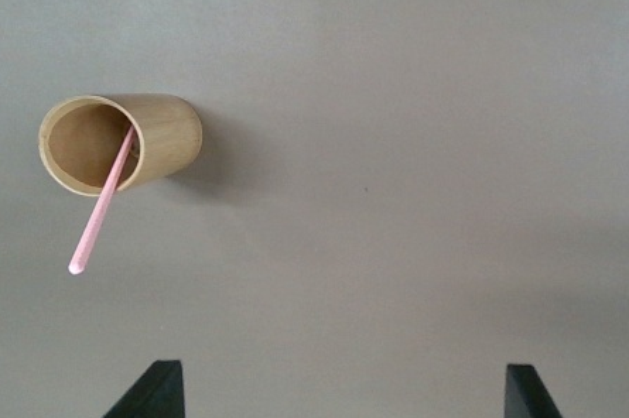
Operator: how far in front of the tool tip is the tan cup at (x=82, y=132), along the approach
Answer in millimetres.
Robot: 313mm ahead.
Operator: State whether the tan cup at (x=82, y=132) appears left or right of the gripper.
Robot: Should be left.
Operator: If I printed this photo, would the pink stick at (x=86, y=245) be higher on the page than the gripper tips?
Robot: Yes.
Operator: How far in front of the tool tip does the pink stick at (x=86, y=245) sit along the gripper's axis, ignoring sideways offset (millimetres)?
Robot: 204mm from the fingertips.
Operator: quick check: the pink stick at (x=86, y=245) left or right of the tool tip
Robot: Left!
